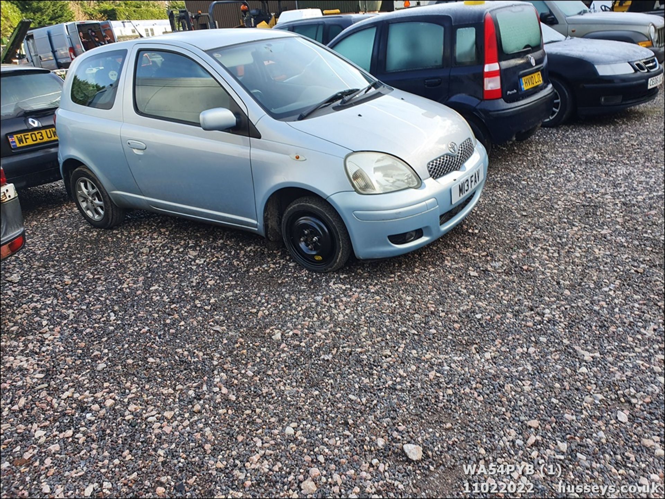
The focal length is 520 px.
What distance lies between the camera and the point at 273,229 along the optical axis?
3.93 meters

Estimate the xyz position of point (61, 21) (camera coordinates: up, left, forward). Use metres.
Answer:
(1.65, 1.97, 3.81)

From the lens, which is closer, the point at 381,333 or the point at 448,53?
the point at 381,333

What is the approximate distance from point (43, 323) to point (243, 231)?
1.72 m

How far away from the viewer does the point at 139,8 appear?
3.92 meters

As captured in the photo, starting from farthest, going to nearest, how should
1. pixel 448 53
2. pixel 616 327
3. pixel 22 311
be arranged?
pixel 448 53
pixel 22 311
pixel 616 327

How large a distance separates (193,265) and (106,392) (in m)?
1.46

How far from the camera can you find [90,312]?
143 inches

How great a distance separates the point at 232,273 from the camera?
3961 millimetres

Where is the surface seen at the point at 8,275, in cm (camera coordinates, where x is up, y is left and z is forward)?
(-21, 264, 428)

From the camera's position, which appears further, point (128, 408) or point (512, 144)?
point (512, 144)

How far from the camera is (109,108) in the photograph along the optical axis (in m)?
4.38

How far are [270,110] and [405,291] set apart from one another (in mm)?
1580

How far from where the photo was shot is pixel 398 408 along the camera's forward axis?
2580 millimetres

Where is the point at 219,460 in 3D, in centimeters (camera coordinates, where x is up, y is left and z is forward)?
(-95, 51, 236)

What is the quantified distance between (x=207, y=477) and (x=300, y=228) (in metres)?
1.90

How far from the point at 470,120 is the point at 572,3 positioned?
521 cm

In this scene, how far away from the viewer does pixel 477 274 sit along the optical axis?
12.0 feet

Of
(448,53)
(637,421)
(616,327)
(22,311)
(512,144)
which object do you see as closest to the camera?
(637,421)

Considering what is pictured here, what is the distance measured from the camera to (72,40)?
4.79 m

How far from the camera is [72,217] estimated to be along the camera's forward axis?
17.9 feet

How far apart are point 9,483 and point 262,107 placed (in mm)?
2632

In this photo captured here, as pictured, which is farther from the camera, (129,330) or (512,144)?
(512,144)
